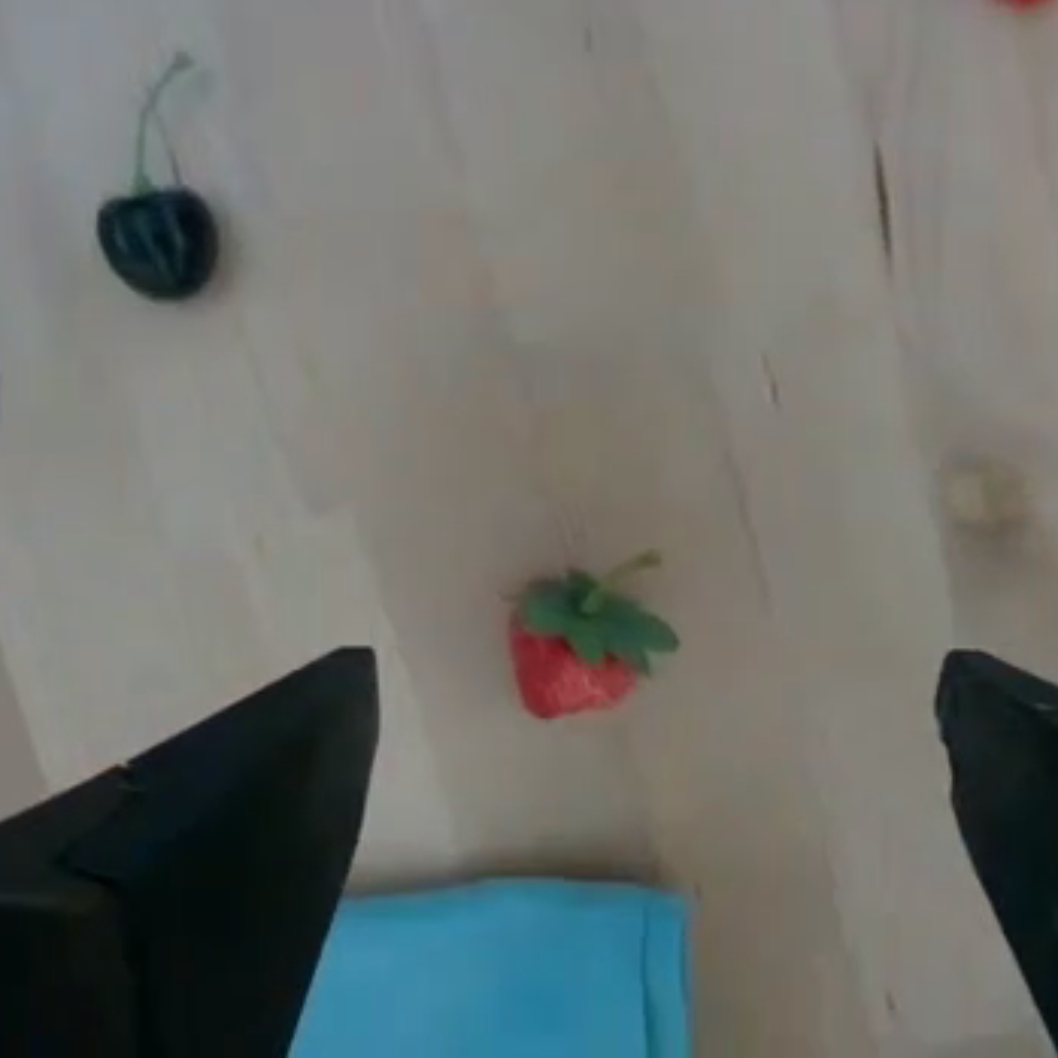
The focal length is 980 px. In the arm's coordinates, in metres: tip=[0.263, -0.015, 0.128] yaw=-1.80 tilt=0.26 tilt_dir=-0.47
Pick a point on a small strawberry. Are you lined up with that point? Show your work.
Small strawberry: at (586, 638)
Where the gripper would land: (581, 549)
Offset right in the image ≈ 0.000 m
Offset up in the image ≈ -0.017 m
Image right, in the arm's axes = (cos(yaw), sin(yaw)) = (cos(-1.80), sin(-1.80)) = (-0.227, -0.974)
Image up, in the arm's axes = (-sin(yaw), cos(yaw)) = (0.974, -0.227)
Move = offset right · image right + offset up · image up = 0.000 · (-0.227, -0.974) + (-0.017) · (0.974, -0.227) = (-0.017, 0.004) m
Goal = tip + move = (0.263, -0.015) + (-0.017, 0.004) = (0.246, -0.011) m
Distance to move = √((-0.017)² + 0.004²) = 0.017 m
Lined up (within 0.02 m)? 0.017 < 0.02, so yes
